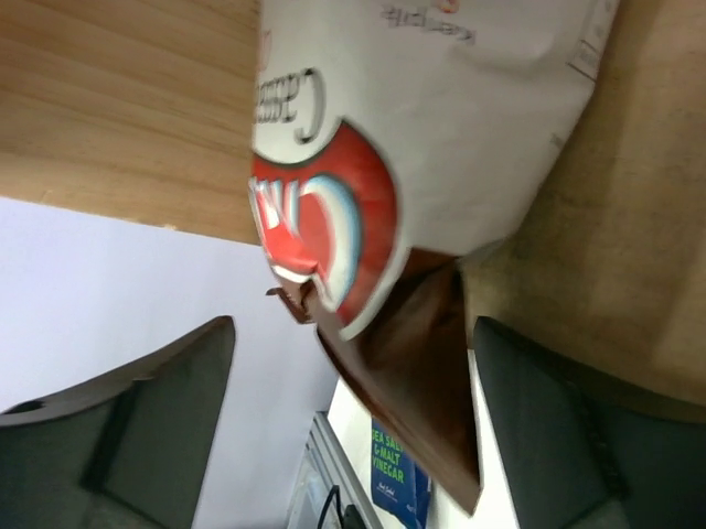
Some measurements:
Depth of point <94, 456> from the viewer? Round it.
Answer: 3 inches.
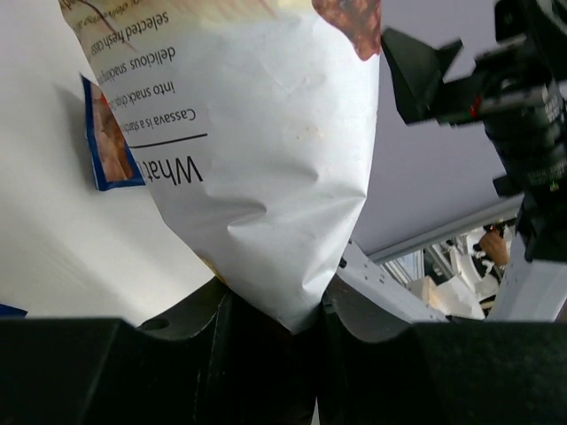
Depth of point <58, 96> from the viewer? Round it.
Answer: 16 inches.
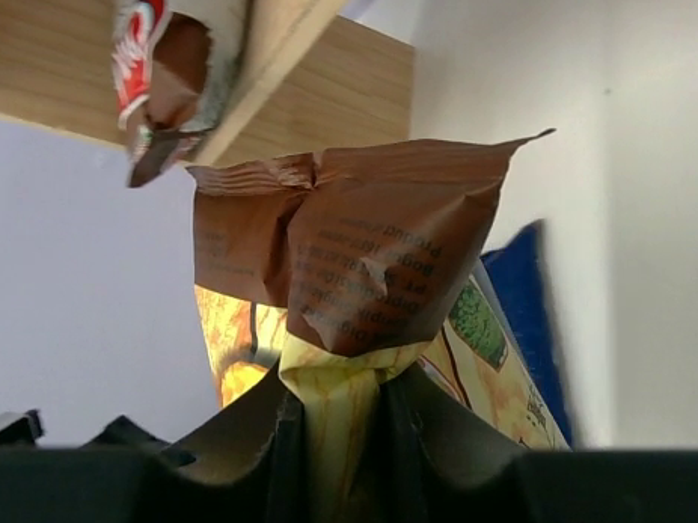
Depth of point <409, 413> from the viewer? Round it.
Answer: 4 inches.
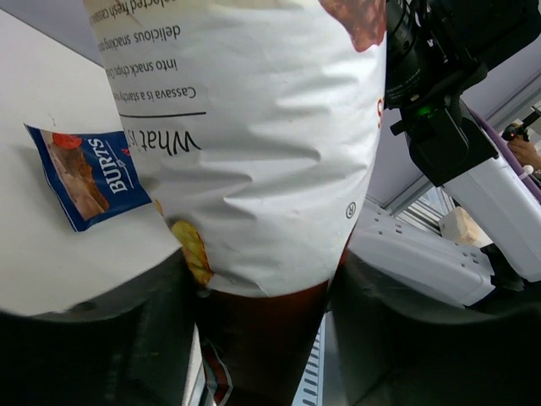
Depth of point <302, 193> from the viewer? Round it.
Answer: 3 inches.
